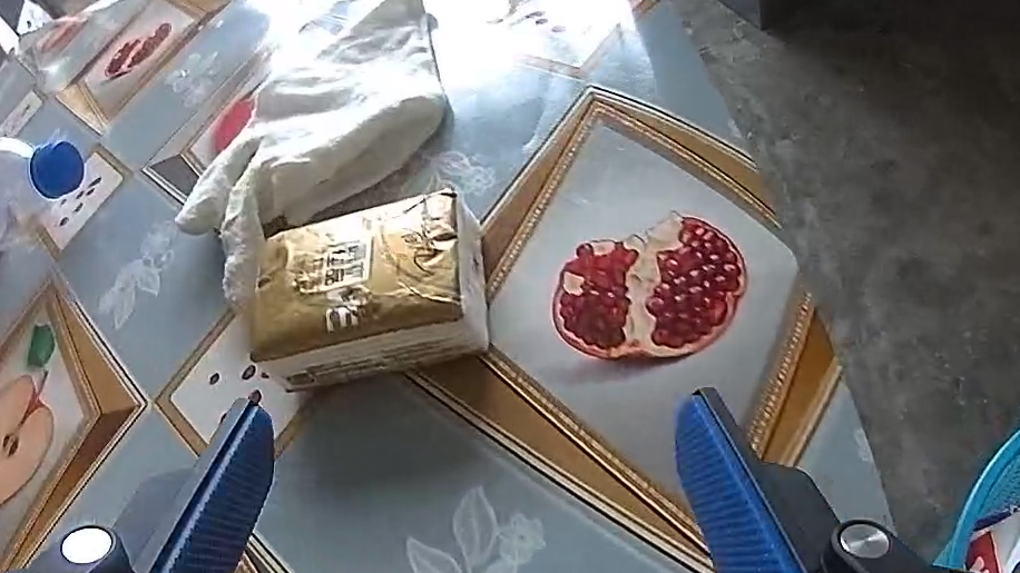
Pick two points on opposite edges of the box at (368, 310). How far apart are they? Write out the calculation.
Real size: about 5.3 cm
Opposite edges: (345, 216), (384, 371)
Size in the image = sqrt((384 - 345)^2 + (371 - 216)^2) = 160 px
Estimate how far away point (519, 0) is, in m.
0.321
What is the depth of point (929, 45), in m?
0.797
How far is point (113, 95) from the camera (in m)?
0.425
